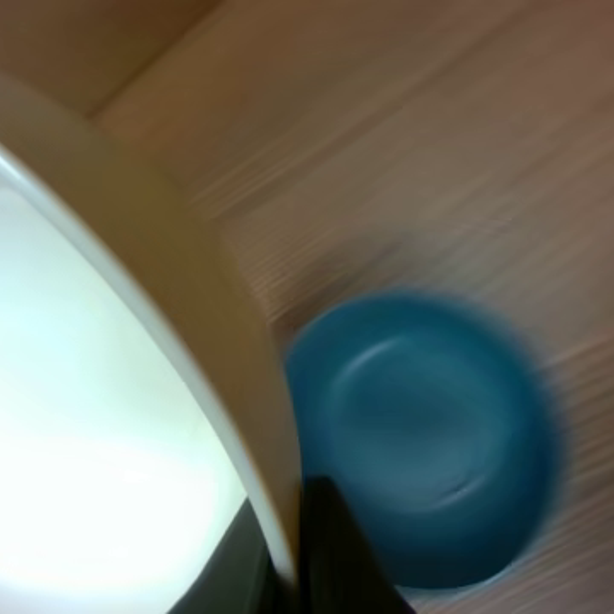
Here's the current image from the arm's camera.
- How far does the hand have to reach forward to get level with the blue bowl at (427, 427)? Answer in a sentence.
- Ignoring sideways offset, the blue bowl at (427, 427) is ahead of the fingertips along the tool axis by 22.3 cm.
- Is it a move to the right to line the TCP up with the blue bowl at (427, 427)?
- yes
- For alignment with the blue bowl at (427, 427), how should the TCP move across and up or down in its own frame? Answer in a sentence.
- To line the gripper up with the blue bowl at (427, 427) in its own frame, it should move 8.9 cm to the right and 15.1 cm down.
